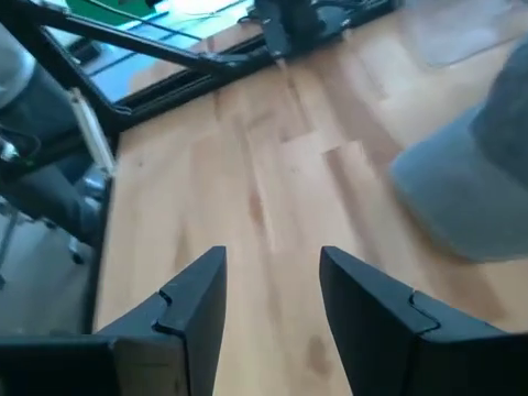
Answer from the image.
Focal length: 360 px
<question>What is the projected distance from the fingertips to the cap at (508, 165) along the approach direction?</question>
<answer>approximately 7.3 inches</answer>
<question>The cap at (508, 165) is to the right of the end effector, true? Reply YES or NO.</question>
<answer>YES</answer>
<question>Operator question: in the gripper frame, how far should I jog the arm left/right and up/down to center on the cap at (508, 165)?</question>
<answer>8.1 inches to the right; 0.8 inches down</answer>
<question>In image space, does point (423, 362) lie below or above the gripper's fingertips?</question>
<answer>below</answer>
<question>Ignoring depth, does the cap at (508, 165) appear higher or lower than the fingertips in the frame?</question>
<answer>higher</answer>
